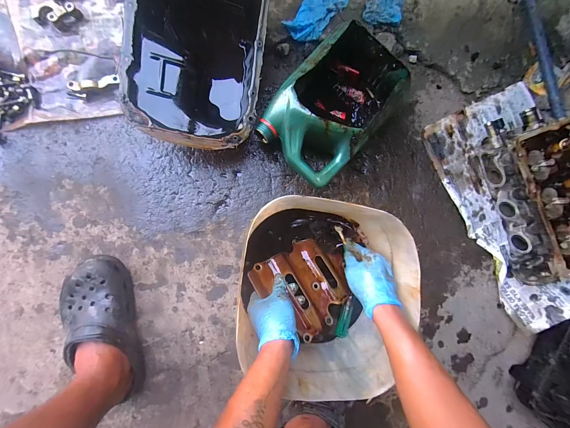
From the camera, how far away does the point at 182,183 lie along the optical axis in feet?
1.648

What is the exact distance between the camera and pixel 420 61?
0.591 meters

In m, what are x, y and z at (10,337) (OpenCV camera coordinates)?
(-0.500, 0.225, 0.445)

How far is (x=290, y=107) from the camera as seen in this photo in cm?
42.2

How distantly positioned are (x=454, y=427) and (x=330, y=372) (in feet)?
0.664

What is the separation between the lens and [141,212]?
0.485 m

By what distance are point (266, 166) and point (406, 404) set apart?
455mm

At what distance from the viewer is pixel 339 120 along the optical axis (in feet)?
1.815

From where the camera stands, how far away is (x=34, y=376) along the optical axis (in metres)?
0.446

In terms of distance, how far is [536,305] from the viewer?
565mm

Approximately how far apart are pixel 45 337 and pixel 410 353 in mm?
628

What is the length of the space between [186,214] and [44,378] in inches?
15.35

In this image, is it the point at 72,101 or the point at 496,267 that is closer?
the point at 72,101

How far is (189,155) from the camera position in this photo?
1.658 ft

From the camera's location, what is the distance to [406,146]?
0.579 m

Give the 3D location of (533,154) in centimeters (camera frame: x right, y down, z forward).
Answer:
(50.1, -12.0, 49.5)

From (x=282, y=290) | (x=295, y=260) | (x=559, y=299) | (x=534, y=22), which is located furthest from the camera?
(x=534, y=22)

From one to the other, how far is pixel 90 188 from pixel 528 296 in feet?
3.229

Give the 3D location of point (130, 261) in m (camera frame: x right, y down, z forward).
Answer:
(-0.303, 0.093, 0.480)

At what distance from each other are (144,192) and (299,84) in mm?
397

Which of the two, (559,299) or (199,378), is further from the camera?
(559,299)

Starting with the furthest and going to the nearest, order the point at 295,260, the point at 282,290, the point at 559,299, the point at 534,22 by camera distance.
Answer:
the point at 534,22, the point at 559,299, the point at 295,260, the point at 282,290
